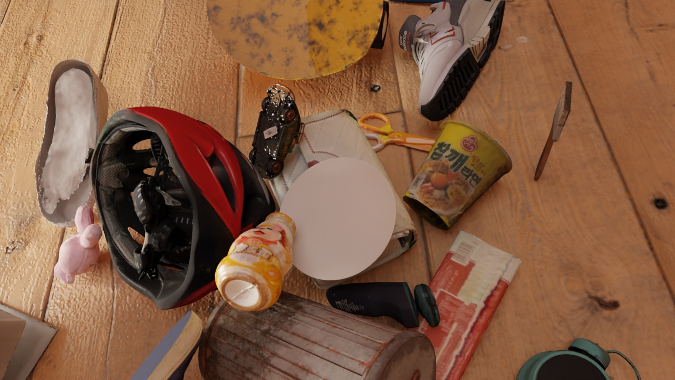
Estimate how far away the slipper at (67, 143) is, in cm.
71.0
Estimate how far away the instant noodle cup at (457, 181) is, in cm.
58.7
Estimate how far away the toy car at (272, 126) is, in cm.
56.9
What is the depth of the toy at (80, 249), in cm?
63.5
